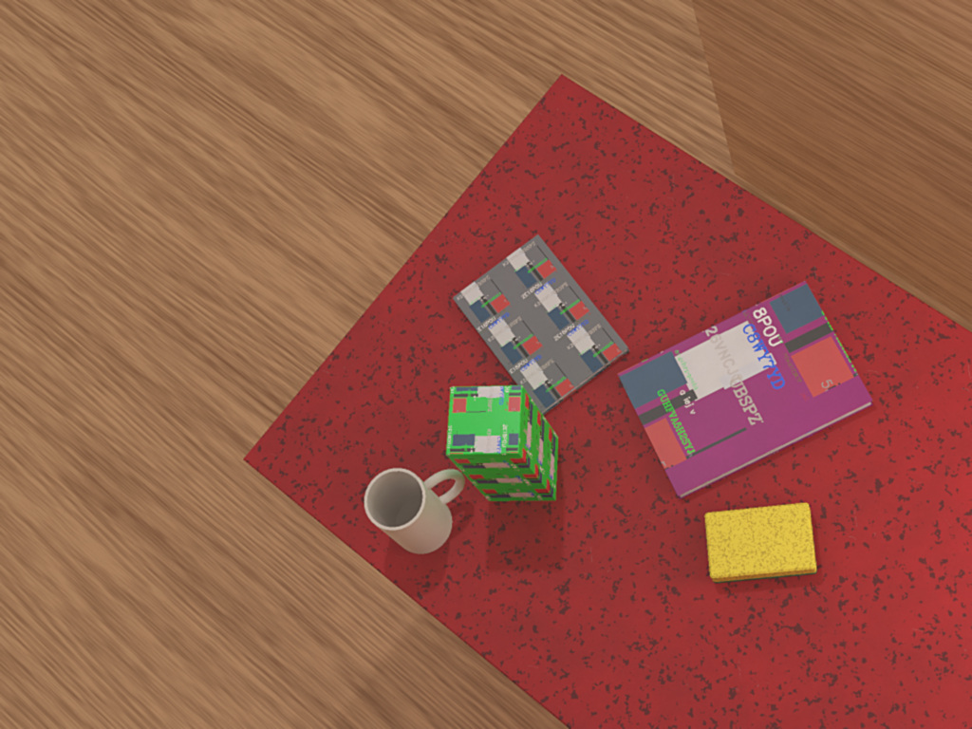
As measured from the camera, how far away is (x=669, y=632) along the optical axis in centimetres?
177.8

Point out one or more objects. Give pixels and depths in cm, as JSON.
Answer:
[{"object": "book", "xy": [540, 325], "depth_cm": 191.6}, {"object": "box", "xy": [502, 443], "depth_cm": 169.8}]

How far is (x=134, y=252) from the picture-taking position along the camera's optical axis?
2907 millimetres

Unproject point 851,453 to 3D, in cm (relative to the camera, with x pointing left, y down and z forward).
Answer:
(-38.2, 9.3, 179.4)

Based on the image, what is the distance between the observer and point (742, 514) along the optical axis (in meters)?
1.772

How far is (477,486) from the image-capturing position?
181.7 centimetres

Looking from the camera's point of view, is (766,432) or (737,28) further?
(737,28)

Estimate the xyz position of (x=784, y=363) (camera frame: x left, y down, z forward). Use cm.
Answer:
(-31.8, -0.2, 182.9)

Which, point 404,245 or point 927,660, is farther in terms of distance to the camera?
point 404,245

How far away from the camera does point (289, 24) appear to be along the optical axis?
2985 millimetres

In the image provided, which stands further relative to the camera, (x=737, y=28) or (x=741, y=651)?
(x=737, y=28)

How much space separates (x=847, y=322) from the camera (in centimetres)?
184.3

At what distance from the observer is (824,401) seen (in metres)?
1.804

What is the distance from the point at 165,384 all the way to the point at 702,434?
1239mm

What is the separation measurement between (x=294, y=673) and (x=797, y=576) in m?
1.053

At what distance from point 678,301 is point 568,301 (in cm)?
12.2

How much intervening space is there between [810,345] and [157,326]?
53.29 inches

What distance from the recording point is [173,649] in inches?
104.29
